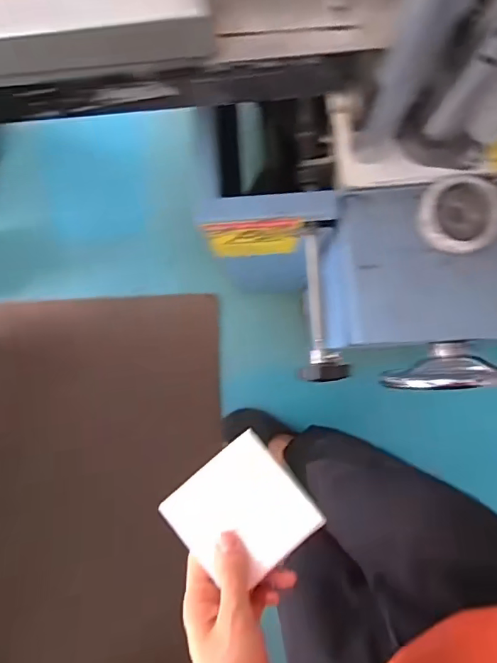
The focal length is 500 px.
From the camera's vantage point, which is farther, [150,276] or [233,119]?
[150,276]

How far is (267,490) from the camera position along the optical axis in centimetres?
39.6

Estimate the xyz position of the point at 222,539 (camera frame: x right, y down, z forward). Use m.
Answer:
(-0.021, 0.167, 0.397)

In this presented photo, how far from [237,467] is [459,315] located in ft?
0.998

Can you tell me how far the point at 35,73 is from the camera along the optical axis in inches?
14.75

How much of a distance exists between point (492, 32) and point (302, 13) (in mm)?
136

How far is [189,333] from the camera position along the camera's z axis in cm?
124.8

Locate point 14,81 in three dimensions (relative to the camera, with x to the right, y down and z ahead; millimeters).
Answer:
(-184, -197, 390)

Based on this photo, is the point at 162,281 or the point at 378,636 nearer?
the point at 378,636

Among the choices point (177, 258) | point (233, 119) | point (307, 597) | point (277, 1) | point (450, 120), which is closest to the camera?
point (277, 1)

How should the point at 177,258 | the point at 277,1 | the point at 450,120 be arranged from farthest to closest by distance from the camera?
the point at 177,258 → the point at 450,120 → the point at 277,1

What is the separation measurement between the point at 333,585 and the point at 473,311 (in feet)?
1.275

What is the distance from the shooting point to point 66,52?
35.9 cm

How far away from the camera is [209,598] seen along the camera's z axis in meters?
0.378

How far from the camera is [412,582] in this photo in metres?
0.523

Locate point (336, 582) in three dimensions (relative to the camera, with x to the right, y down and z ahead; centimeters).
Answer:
(11.5, 32.8, 64.7)

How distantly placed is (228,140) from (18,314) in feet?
2.194

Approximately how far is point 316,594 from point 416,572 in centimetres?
15.9

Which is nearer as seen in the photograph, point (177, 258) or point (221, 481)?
point (221, 481)

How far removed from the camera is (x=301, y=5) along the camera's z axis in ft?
1.230

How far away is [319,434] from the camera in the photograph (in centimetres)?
111.8

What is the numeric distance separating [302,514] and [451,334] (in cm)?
28.1

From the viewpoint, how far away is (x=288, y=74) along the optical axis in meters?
0.406
